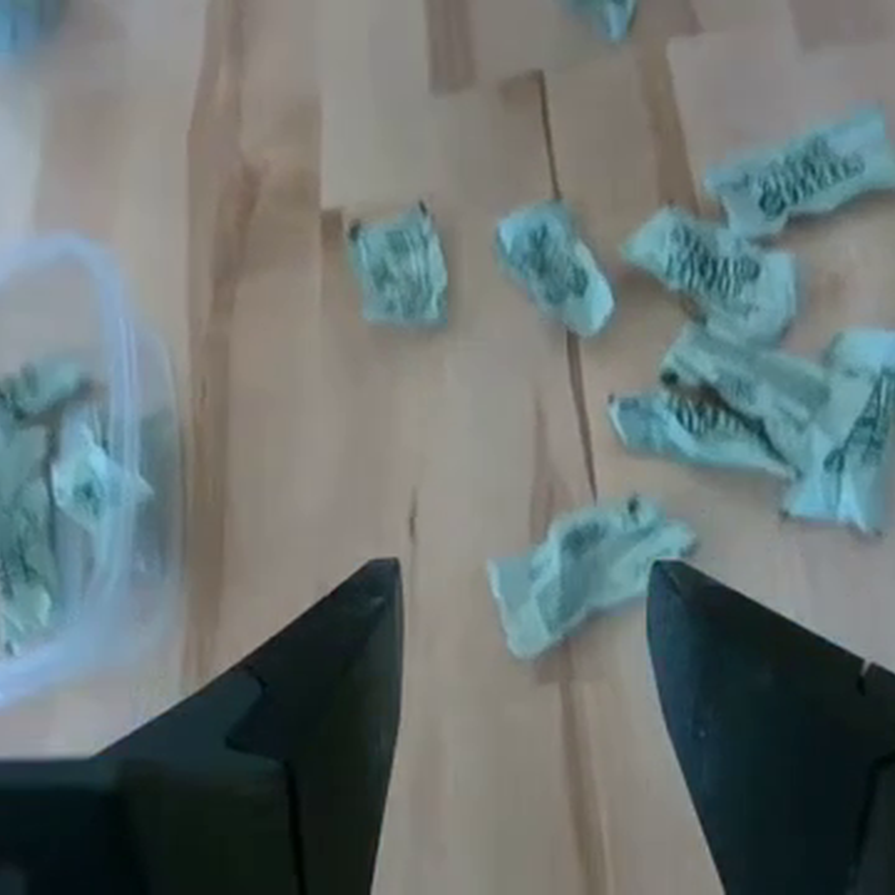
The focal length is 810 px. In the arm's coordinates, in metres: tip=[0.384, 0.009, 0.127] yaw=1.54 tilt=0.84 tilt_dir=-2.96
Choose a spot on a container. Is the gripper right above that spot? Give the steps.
Container: pixel (31, 307)
Where the gripper would land: (599, 722)
Gap right in the image ≈ -0.208 m
Gap up in the image ≈ 0.162 m
Image right, in the arm's axes = (cos(yaw), sin(yaw)) = (cos(1.54), sin(1.54)) = (0.031, 1.000)
Image up, in the arm's axes = (-sin(yaw), cos(yaw)) = (-1.000, 0.031)
Move = gap right * image right + gap up * image up = -0.208 * (0.031, 1.000) + 0.162 * (-1.000, 0.031) = (-0.168, -0.203) m
New position = tip + move = (0.384, 0.009) + (-0.168, -0.203) = (0.216, -0.194) m
Length of the move = sqrt((-0.168)^2 + (-0.203)^2) = 0.264 m
Lined up (within 0.02 m)? 0.264 >= 0.02, so no
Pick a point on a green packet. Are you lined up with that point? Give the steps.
Green packet: pixel (799, 177)
Where the gripper would land: (599, 722)
Gap right in the image ≈ 0.074 m
Gap up in the image ≈ 0.154 m
Image right, in the arm's axes = (cos(yaw), sin(yaw)) = (cos(1.54), sin(1.54)) = (0.031, 1.000)
Image up, in the arm's axes = (-sin(yaw), cos(yaw)) = (-1.000, 0.031)
Move = gap right * image right + gap up * image up = 0.074 * (0.031, 1.000) + 0.154 * (-1.000, 0.031) = (-0.152, 0.079) m
New position = tip + move = (0.384, 0.009) + (-0.152, 0.079) = (0.232, 0.088) m
Length of the move = sqrt((-0.152)^2 + 0.079^2) = 0.171 m
Lined up (within 0.02 m)? 0.171 >= 0.02, so no
